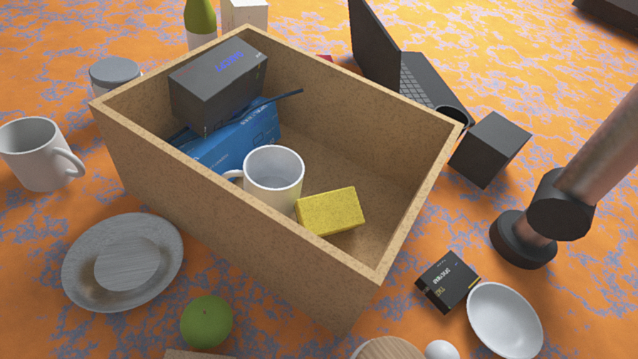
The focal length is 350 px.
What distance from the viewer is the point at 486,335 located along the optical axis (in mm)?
479

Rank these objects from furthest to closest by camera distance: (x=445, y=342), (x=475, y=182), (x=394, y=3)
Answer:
(x=394, y=3), (x=475, y=182), (x=445, y=342)

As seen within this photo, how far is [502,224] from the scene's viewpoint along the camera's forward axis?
57.3 centimetres

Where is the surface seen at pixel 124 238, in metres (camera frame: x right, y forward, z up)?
(-0.275, 0.492, -0.083)

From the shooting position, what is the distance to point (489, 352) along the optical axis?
1.538ft

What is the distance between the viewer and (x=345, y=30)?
39.75 inches

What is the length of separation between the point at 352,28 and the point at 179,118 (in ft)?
1.70

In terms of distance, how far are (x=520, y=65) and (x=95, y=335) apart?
1.19 metres

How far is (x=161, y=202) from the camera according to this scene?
0.50m

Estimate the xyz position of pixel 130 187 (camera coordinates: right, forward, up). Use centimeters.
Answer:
(-28.5, 52.7, -1.2)

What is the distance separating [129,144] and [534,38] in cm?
129.5

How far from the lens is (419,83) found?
0.86 meters

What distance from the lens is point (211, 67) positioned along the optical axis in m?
0.48

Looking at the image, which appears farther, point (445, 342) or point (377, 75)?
point (377, 75)

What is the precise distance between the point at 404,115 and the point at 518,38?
0.90 m

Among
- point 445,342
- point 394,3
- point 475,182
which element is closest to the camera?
point 445,342

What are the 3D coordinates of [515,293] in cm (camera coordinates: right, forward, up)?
(28.7, 50.7, -16.7)

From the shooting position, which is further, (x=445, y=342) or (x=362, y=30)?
(x=362, y=30)

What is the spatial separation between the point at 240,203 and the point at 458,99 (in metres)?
0.67

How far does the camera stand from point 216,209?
41.2cm

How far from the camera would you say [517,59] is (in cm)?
105.3

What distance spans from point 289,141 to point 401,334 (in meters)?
0.39
